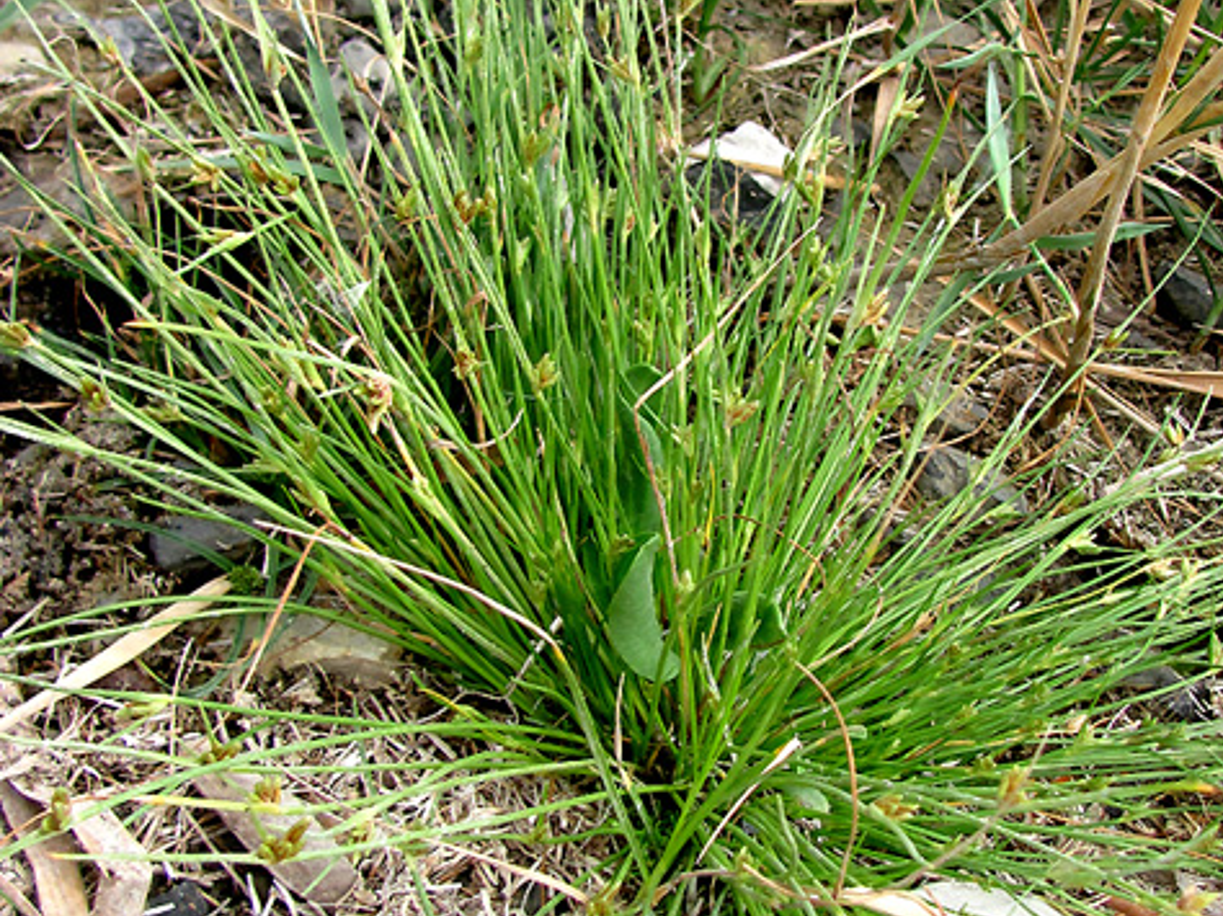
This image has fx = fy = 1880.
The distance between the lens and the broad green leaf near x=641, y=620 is 460 mm.
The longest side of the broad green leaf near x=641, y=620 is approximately 34 mm.
